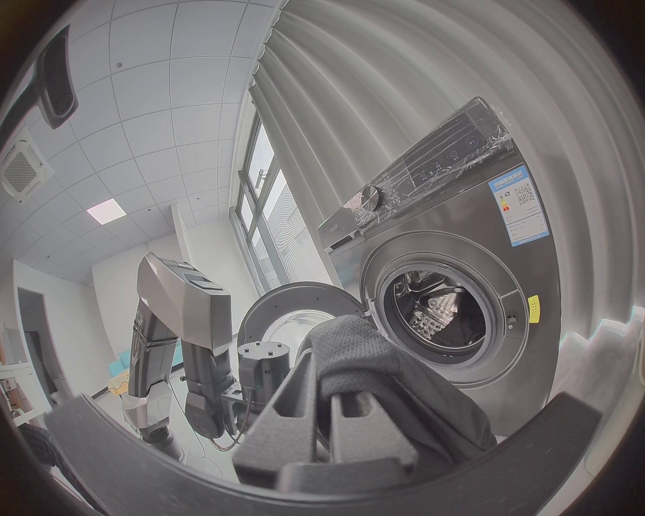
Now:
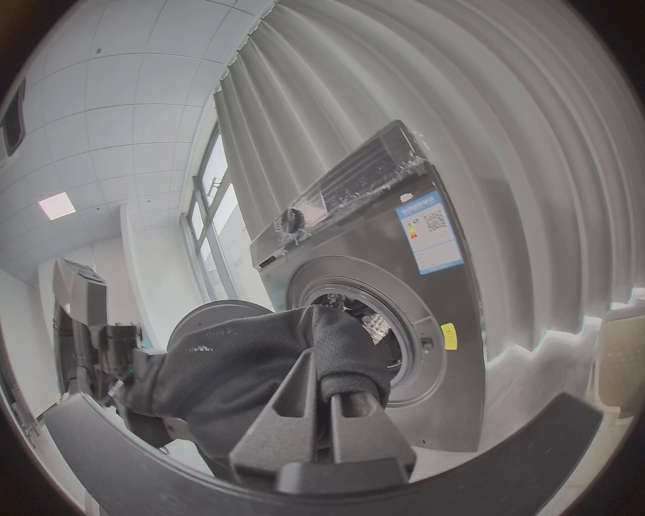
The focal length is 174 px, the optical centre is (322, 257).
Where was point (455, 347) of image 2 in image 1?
[537, 320]
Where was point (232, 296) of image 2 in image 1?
[285, 280]
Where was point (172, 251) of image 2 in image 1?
[224, 243]
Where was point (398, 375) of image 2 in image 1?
[479, 352]
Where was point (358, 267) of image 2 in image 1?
[447, 242]
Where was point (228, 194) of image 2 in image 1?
[276, 184]
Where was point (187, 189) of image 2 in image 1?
[234, 183]
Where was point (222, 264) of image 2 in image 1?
[274, 252]
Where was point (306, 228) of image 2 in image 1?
[391, 205]
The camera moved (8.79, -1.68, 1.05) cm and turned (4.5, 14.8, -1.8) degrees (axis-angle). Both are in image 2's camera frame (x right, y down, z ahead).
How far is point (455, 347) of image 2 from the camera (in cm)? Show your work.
Same point in image 1: (537, 320)
Lens distortion: too large to triangulate
Depth ≈ 22.9 cm
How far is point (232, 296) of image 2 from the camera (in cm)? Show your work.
Same point in image 1: (285, 280)
Lens distortion: too large to triangulate
Depth ≈ 250.1 cm
